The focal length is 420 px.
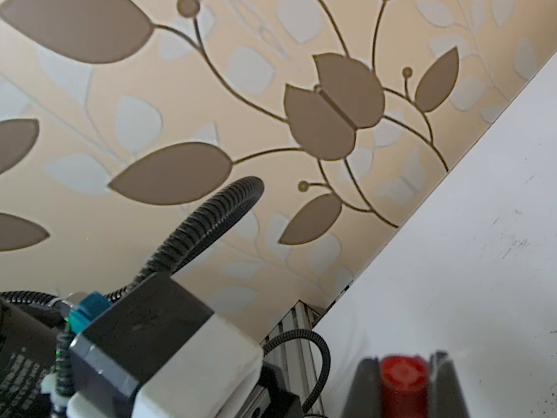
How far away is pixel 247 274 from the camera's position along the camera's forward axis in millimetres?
721

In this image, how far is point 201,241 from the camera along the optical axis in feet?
0.67

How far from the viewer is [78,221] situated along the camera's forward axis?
0.67 meters

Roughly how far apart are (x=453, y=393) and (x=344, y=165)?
60.1cm

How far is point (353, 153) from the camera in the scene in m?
0.66

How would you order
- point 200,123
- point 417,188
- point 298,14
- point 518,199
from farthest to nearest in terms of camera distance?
point 417,188 > point 200,123 > point 298,14 > point 518,199

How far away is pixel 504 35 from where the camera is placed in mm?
601

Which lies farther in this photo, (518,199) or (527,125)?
(527,125)

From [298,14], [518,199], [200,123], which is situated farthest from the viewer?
[200,123]

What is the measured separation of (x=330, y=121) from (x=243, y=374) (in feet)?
1.74

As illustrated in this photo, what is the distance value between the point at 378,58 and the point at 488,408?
0.45 meters

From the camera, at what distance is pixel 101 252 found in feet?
2.26

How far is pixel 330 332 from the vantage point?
2.060ft

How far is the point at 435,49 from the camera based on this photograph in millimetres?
603

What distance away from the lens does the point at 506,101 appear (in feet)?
2.11

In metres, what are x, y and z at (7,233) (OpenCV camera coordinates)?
(-0.326, 0.019, 0.668)

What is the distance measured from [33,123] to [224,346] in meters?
0.56

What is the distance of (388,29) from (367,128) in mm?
148

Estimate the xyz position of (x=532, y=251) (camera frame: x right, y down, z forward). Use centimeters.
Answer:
(26.4, 4.6, 39.8)

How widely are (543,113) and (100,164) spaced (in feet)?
1.97

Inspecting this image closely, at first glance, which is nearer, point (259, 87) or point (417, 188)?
point (259, 87)

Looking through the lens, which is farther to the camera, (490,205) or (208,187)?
(208,187)

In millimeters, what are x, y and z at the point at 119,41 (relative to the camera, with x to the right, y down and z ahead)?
(-190, -201, 581)
